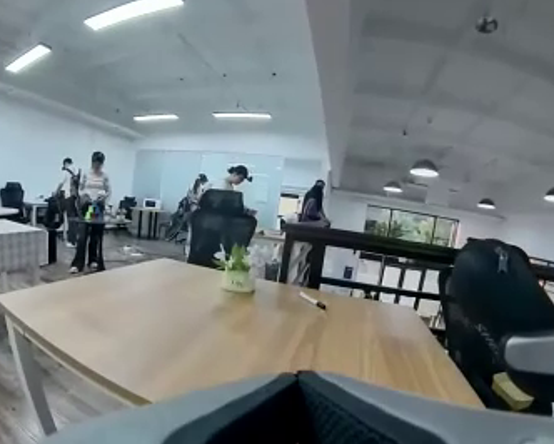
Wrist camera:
Calculate the distance from pixel (284, 29) to pixel (466, 147).
A) 2.9 metres
B) 4.4 metres
B
Calculate the distance from pixel (446, 368) to pixel (174, 132).
A) 13.6 metres
B) 6.5 metres
B
Calculate the distance from pixel (471, 304) to pixel (299, 364).
A) 1.2 metres
B) 0.8 metres
B
How much further from the lens than pixel (299, 364) is pixel (284, 29)?
A) 1.4 metres
B) 2.6 metres
B
Of the two, pixel (174, 132) and pixel (471, 304), which one is farther back?
A) pixel (471, 304)
B) pixel (174, 132)
B
Looking at this photo, what's the depth of pixel (508, 177)?
A) 0.7 metres
B) 4.7 metres
C) 2.5 metres
D) 1.3 metres
B
Is pixel (446, 368) more remote from the camera than pixel (466, 147)?
A) Yes
B) No
B
